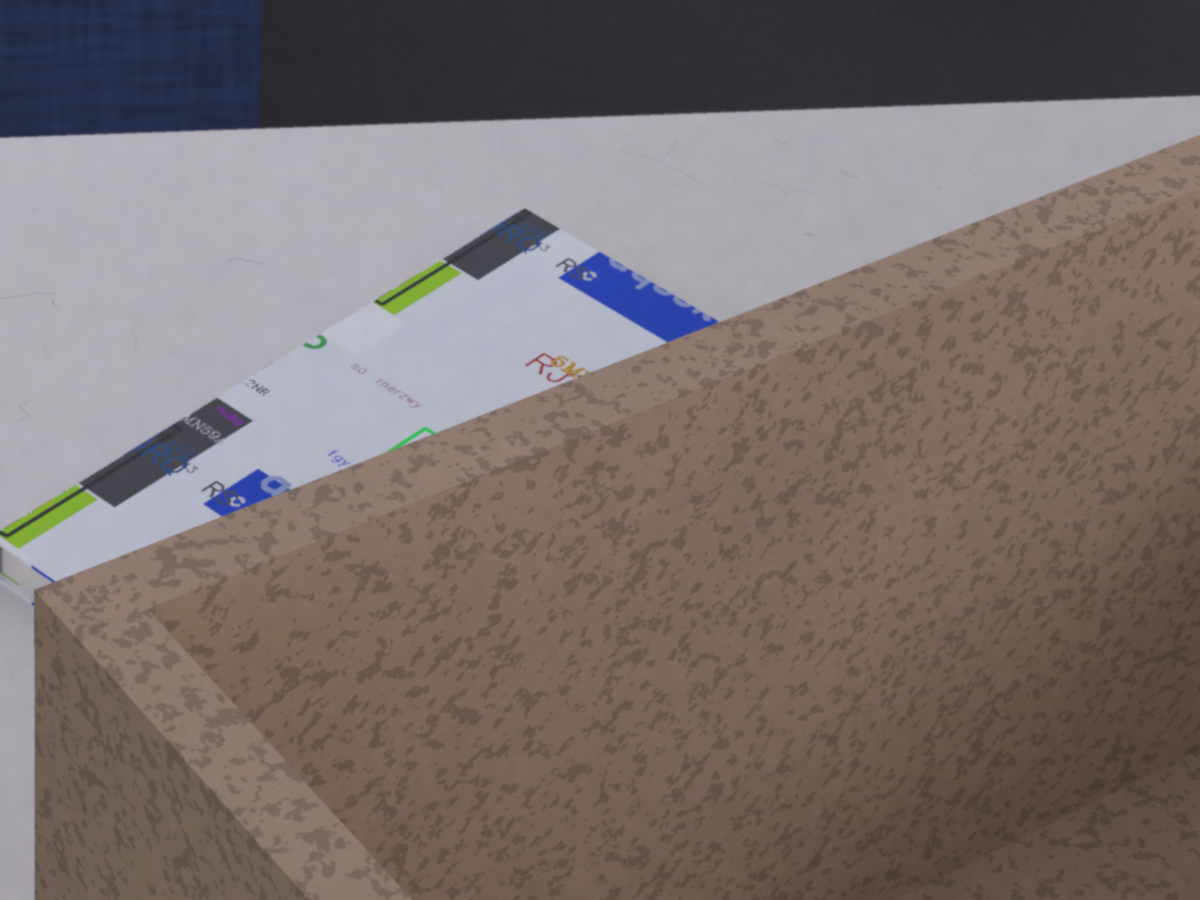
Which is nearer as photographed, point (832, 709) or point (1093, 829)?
point (832, 709)

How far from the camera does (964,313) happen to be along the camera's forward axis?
748mm

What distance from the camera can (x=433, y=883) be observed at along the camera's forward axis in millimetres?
749

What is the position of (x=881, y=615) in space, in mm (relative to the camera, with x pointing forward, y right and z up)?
(789, 54, -32)

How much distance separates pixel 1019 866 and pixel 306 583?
242 millimetres

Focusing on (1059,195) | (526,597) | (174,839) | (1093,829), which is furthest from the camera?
(1093,829)

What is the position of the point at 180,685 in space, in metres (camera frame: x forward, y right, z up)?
(0.643, -0.066, -0.037)

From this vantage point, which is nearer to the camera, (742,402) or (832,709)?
(742,402)

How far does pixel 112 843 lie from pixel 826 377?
0.16 m

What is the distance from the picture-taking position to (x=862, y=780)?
819 mm

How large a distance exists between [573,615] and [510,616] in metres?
0.02

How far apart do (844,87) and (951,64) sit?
0.07 meters

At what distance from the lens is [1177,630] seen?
862mm

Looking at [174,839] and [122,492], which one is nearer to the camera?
[174,839]

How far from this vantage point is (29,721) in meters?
0.88

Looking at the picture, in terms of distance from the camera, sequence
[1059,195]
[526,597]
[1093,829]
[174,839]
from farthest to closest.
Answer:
[1093,829] > [1059,195] > [526,597] > [174,839]

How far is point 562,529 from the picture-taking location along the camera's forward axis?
0.71 metres

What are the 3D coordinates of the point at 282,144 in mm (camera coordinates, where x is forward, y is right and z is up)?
(1048, -81, 78)

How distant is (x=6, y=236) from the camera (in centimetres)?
100.8

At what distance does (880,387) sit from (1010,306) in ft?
0.10

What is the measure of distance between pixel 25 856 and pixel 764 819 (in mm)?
157

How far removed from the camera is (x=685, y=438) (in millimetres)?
718

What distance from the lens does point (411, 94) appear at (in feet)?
7.60
